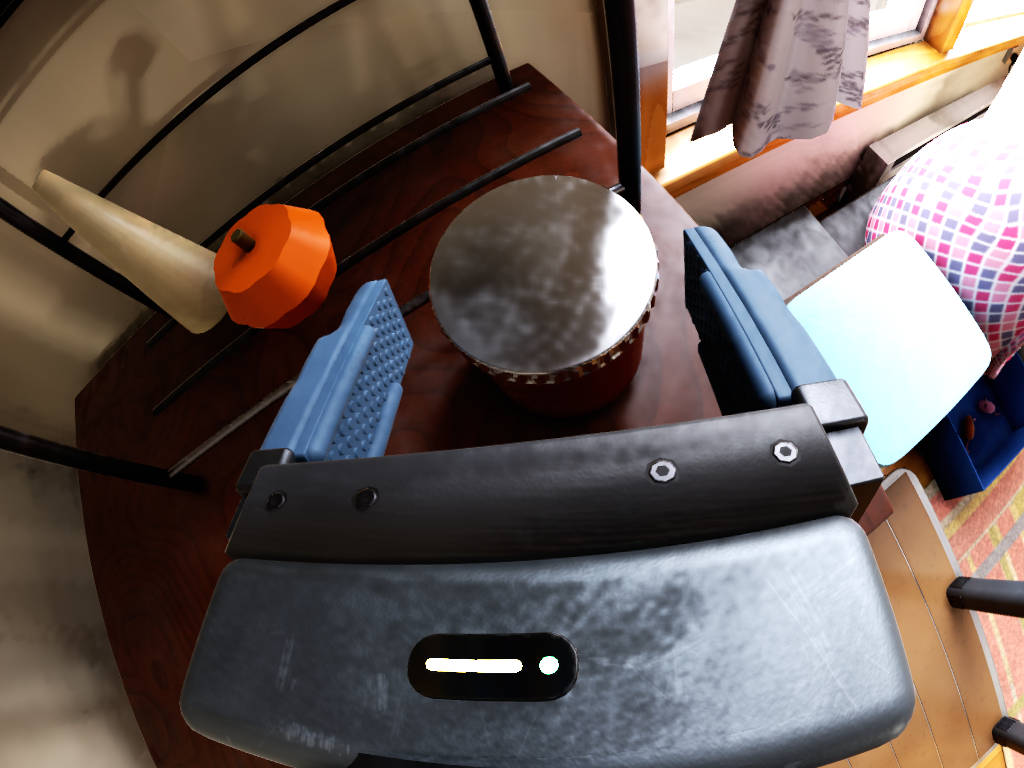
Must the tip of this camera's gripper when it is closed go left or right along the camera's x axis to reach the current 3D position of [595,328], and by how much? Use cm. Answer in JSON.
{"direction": "right", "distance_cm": 2.1}

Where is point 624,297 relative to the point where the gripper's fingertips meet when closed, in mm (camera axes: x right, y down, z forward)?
(32, 0, 15)

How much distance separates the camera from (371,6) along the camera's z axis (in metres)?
0.258

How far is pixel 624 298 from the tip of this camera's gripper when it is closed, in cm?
3.5

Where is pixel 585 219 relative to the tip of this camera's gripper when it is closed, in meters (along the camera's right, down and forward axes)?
(0.020, -0.034, 0.028)

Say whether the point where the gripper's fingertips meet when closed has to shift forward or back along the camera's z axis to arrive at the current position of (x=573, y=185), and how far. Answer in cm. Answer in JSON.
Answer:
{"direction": "forward", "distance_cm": 3.4}

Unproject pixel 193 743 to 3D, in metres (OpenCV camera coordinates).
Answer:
(-0.236, 0.267, 0.225)

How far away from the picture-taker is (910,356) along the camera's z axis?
0.461m

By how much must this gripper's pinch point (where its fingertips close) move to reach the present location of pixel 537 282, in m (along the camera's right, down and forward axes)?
(0.001, -0.007, 0.024)

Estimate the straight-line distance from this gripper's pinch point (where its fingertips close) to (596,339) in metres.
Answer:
0.029

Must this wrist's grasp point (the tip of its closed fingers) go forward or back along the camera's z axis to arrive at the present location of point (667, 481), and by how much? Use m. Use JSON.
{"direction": "back", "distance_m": 0.091}

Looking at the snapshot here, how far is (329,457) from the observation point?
104 mm

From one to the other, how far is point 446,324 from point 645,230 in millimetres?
84

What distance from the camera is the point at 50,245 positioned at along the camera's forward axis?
0.206m

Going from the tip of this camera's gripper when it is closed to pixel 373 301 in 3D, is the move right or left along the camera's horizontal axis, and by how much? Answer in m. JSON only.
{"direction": "left", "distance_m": 0.050}

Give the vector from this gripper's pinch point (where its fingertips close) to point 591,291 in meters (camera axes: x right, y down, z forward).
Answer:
(0.020, -0.003, 0.018)

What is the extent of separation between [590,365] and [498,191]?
87 millimetres

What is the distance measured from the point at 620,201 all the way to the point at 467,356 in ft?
0.284

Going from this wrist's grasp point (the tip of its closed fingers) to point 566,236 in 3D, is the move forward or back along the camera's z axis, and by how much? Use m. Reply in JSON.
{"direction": "forward", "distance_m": 0.027}

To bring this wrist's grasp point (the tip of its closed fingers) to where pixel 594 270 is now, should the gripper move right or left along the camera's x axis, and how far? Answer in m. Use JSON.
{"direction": "right", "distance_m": 0.022}
